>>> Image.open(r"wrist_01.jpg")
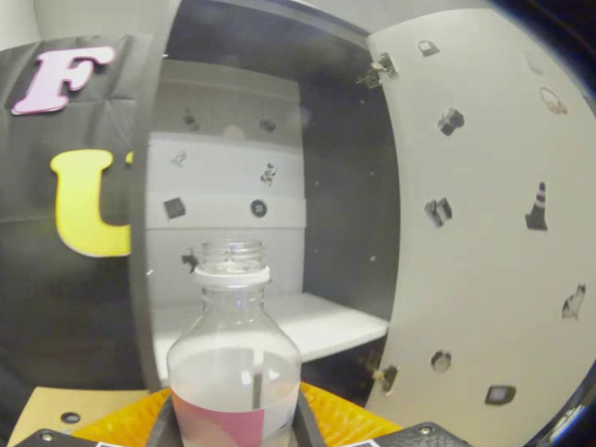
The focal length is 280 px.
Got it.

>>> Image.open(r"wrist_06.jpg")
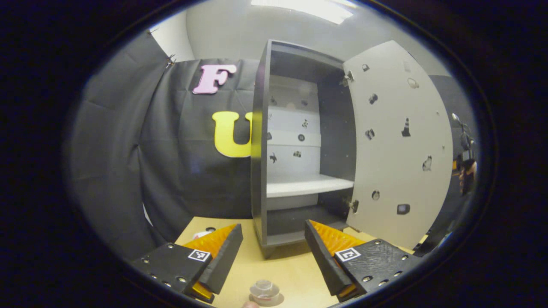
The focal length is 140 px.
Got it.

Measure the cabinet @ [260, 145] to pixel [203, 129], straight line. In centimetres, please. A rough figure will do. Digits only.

59

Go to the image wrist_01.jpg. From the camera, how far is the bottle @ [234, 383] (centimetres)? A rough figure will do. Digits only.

8

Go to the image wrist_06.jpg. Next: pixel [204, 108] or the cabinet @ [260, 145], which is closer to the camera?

cabinet @ [260, 145]

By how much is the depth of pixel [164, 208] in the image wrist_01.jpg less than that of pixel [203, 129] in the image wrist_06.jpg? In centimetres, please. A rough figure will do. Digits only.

29

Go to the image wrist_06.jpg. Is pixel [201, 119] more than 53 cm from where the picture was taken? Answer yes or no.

yes

